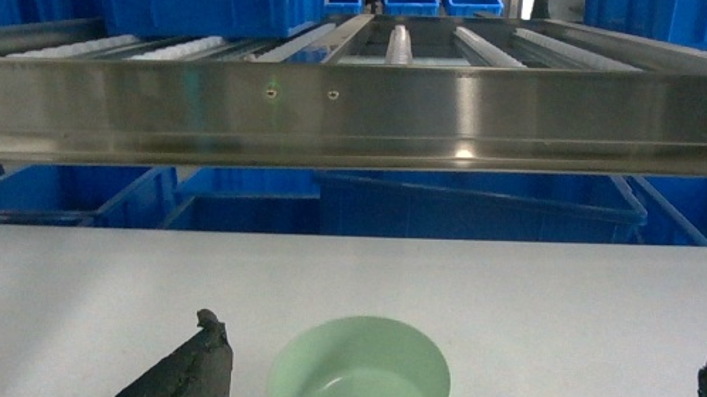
<question>Before grasping the green bowl seen at (360, 393), what lateral and vertical alignment move is needed? Report lengths in meters.</question>
<answer>0.053 to the left, 0.247 down</answer>
<question>Would the gripper still be short of the green bowl seen at (360, 393) after advancing 0.4 m in the direction it points? True or false?</question>
<answer>False.</answer>
